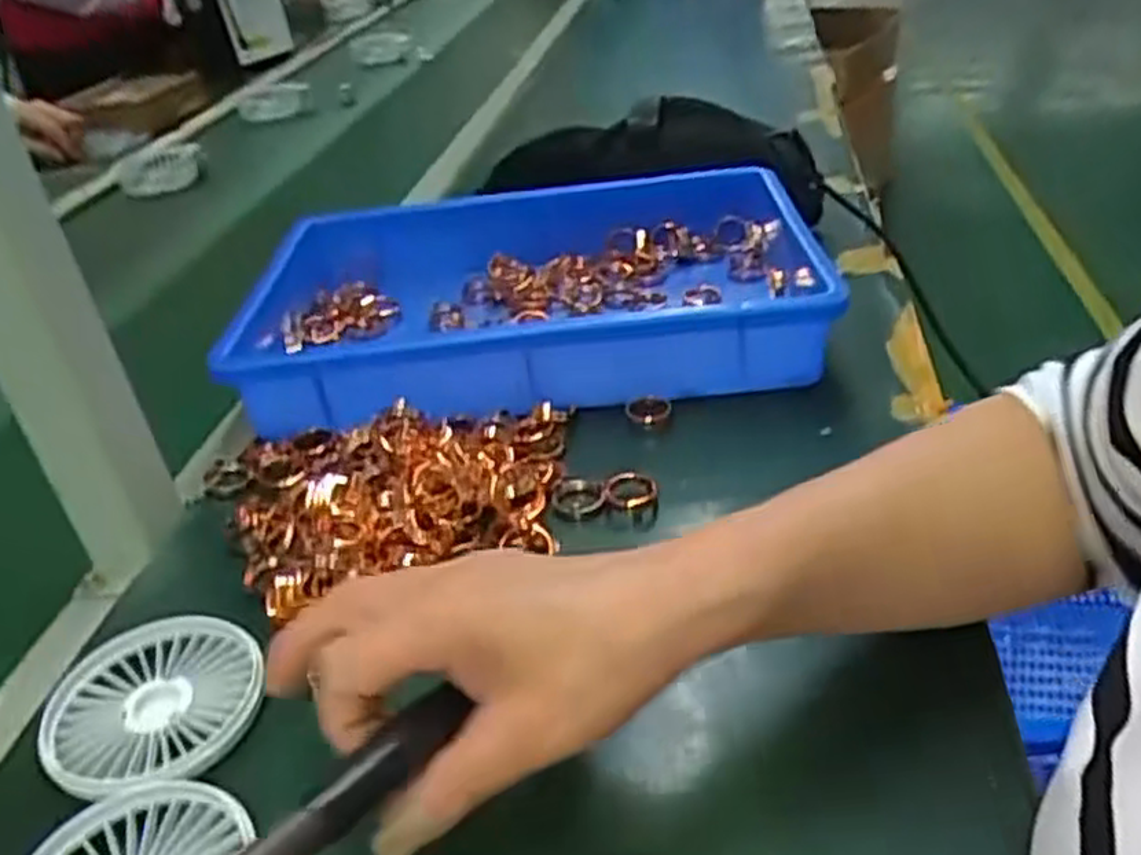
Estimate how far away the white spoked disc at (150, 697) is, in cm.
39.8
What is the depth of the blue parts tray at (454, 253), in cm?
65.1
